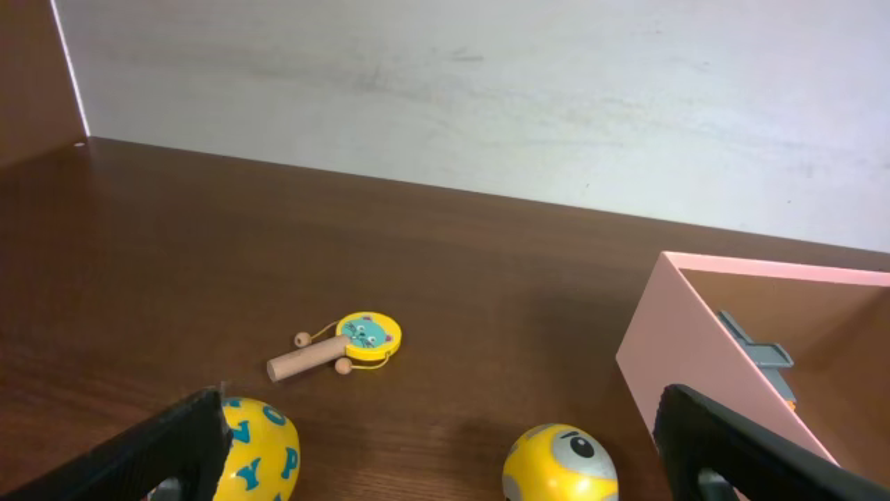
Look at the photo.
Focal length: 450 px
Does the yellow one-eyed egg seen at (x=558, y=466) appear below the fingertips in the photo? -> yes
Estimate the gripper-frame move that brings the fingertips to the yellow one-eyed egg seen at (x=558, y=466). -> 0.054 m to the right, 0.115 m down, 0.078 m forward
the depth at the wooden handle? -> approximately 0.307 m
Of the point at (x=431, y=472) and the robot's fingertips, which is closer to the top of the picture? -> the robot's fingertips
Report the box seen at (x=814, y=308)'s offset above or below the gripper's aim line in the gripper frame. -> 0.115 m down
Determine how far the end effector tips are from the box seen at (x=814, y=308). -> approximately 0.370 m
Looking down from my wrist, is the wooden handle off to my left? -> yes
